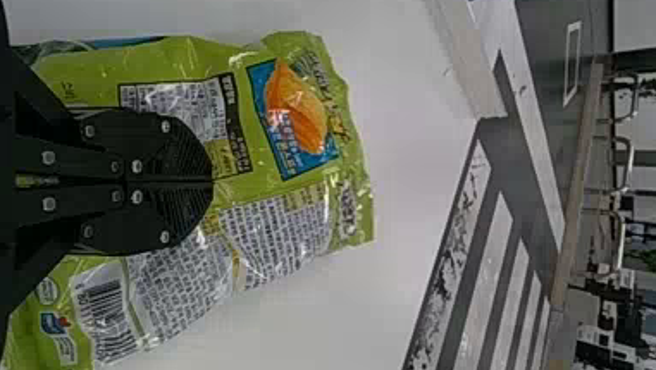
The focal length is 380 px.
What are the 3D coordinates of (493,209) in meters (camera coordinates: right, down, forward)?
(1.367, 0.199, 3.091)

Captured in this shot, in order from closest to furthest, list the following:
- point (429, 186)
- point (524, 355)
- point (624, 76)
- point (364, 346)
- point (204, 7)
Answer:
point (204, 7), point (364, 346), point (429, 186), point (524, 355), point (624, 76)

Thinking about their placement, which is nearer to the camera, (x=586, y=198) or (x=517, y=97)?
(x=517, y=97)

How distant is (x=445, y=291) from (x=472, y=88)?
7.097ft

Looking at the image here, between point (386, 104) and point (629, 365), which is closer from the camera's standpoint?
point (386, 104)

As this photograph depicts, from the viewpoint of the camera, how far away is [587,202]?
6.33m

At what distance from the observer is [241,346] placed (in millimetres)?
284

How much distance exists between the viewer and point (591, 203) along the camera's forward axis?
6.34 m

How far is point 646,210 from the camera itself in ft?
36.88

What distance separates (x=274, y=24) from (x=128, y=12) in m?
0.11

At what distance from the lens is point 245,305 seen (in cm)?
28.4

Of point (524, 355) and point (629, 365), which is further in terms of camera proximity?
point (629, 365)

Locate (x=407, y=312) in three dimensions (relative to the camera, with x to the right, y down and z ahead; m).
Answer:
(0.099, 0.159, 0.468)

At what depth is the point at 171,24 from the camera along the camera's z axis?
22.8 cm

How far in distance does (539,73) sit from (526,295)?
2.46m

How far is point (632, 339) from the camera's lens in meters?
7.68

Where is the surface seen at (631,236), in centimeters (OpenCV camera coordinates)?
(910.1, 155.2, 1116.6)

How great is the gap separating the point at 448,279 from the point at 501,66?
1.79m

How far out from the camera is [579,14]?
560.3 cm

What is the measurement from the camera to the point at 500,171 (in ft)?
10.36

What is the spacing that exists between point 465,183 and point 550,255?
3.46 meters

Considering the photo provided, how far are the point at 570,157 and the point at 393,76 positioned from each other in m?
6.72

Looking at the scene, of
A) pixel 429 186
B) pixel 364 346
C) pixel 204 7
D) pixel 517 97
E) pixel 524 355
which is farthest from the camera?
pixel 524 355
